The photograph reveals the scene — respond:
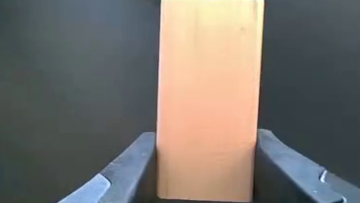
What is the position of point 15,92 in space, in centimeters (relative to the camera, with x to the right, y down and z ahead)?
(-10.3, -0.6, 19.7)

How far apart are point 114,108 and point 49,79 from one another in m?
0.046

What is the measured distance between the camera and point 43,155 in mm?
190

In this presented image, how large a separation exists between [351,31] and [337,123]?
5.8 centimetres

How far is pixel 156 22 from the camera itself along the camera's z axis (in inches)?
7.91

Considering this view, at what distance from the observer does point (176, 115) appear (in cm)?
10.4

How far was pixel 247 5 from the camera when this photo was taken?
101 mm

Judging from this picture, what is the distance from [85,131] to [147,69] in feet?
0.173

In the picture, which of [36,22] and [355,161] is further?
[36,22]

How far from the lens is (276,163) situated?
8.0 centimetres

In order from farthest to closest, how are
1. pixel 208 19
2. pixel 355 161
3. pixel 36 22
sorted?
1. pixel 36 22
2. pixel 355 161
3. pixel 208 19

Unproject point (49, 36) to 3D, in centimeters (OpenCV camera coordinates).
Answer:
(-8.4, -4.2, 20.2)

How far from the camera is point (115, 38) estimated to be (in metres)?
0.200

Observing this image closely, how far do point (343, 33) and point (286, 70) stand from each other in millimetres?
43

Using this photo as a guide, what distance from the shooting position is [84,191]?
0.218ft

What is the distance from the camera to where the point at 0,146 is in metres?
0.191

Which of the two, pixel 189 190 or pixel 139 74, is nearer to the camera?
pixel 189 190
